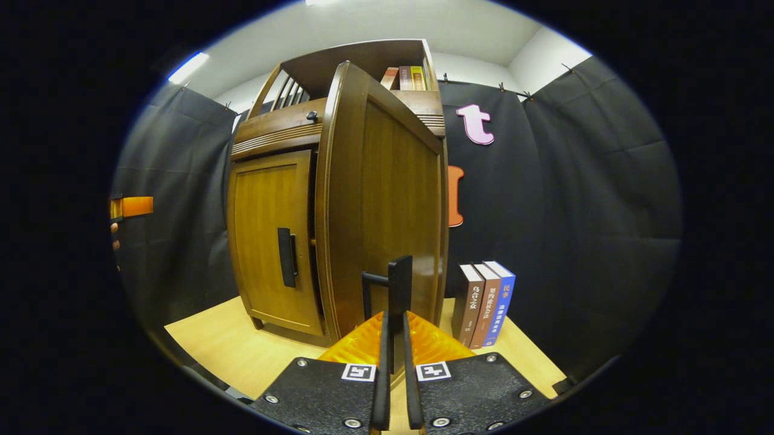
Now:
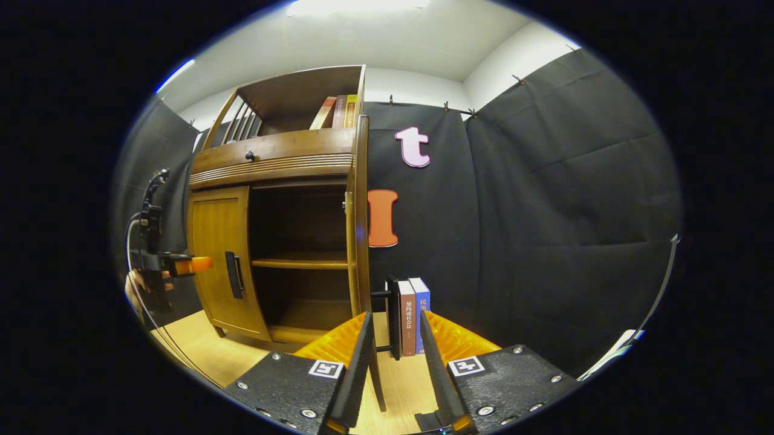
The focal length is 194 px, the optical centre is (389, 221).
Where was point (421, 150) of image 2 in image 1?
[485, 127]
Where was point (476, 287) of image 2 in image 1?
[536, 277]
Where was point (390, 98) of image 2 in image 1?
[445, 76]
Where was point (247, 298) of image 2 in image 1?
[300, 284]
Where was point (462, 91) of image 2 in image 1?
[509, 75]
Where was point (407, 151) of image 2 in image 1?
[470, 127]
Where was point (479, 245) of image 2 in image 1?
[543, 232]
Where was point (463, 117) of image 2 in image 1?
[520, 99]
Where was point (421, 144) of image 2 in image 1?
[483, 121]
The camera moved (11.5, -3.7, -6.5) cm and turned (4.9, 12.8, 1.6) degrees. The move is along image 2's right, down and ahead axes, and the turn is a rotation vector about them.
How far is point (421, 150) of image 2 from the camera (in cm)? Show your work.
Match in image 1: (485, 127)
Lens distortion: too large to triangulate
Depth ≈ 104.5 cm
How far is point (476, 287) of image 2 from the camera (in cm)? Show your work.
Match in image 1: (536, 277)
Lens distortion: too large to triangulate
Depth ≈ 99.0 cm
